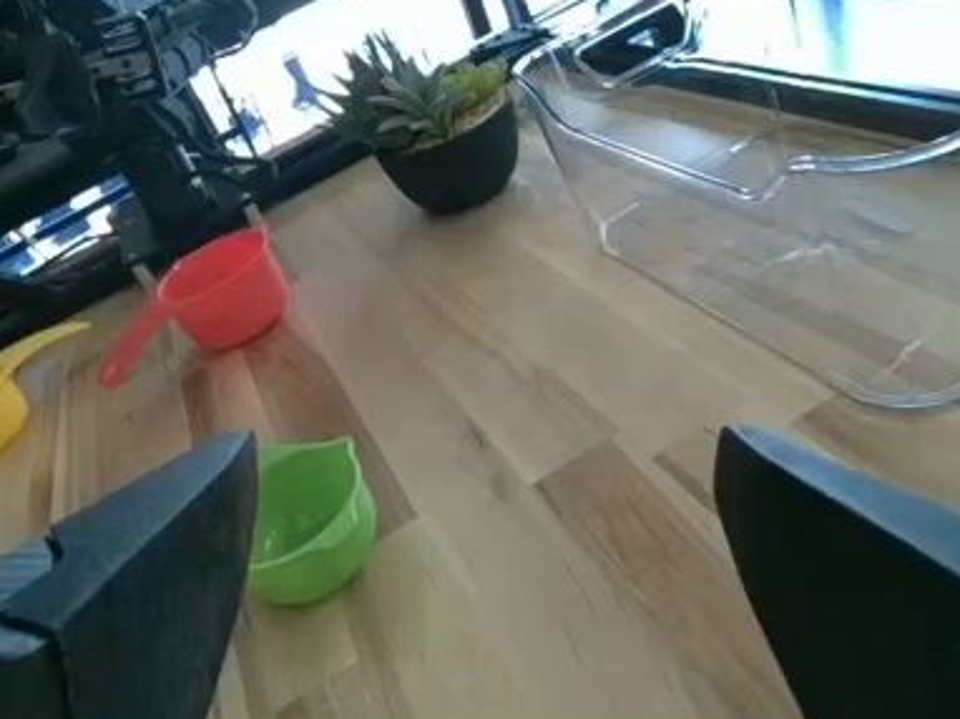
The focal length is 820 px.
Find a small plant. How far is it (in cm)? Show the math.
Location: (405, 106)
Edge pixels: (343, 84), (482, 117)
Size in pixels = sqrt((482 - 343)^2 + (117 - 84)^2) = 143 px
Actual size ≈ 9.8 cm
Distance from the camera = focal length * actual size / size in pixels = 820 * 9.8 / 143 = 56.2 cm
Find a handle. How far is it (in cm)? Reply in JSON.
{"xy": [114, 373], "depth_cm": 56.2}
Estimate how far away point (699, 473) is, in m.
0.301
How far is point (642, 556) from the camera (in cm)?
28.1
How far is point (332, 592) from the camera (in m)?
0.323
